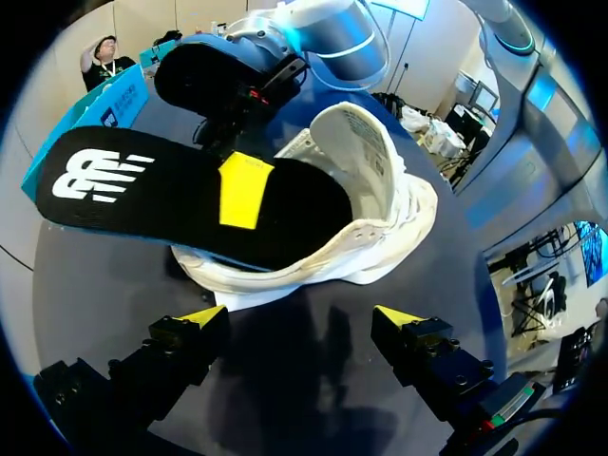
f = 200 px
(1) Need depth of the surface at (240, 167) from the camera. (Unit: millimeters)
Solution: approximately 100 millimeters
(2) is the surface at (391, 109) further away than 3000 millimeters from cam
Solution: no
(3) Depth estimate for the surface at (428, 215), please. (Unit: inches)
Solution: approximately 7.4 inches
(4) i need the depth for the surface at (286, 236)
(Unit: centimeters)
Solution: approximately 12.7 centimeters
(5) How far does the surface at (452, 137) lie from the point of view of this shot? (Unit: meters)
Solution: approximately 1.490 meters
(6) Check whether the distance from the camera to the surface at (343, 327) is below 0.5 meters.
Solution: yes
